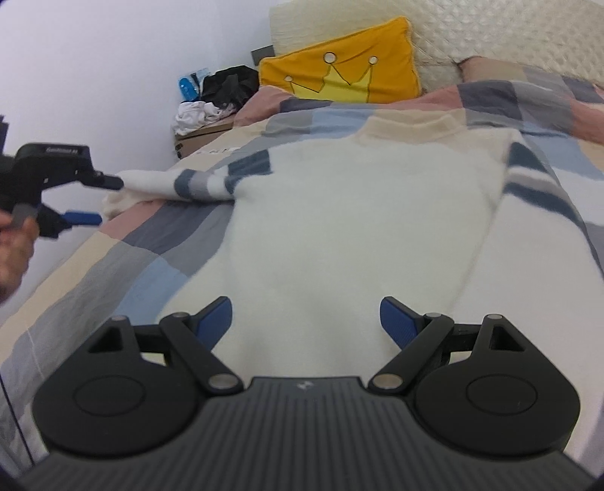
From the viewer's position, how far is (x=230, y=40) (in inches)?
49.97

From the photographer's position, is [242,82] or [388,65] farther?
[242,82]

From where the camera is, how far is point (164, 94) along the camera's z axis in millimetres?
1168

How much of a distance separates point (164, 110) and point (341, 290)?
1385 mm

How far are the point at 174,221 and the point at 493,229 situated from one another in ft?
1.623

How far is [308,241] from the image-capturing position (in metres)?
0.325

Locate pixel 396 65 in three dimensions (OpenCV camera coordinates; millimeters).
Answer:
(309, -586, 806)

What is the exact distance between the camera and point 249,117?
3.064 ft

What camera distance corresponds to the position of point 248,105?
94.9 cm

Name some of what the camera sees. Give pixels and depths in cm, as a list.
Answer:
- cream quilted headboard (491, 34): 64.6 cm
- cardboard box (196, 139): 119.4 cm
- cream sweater (351, 210): 35.4 cm
- yellow crown pillow (340, 72): 89.1 cm
- patchwork quilt (158, 242): 43.0 cm

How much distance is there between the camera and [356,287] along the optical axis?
249 millimetres

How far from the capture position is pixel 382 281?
0.247 metres

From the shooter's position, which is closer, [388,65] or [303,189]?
[303,189]

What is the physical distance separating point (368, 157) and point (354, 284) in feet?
0.957

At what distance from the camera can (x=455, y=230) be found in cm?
26.7

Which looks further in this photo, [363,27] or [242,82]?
[242,82]

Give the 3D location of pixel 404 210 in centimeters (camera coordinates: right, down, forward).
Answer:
(11.9, -3.0, 32.7)

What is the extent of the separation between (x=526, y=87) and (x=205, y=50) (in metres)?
1.580
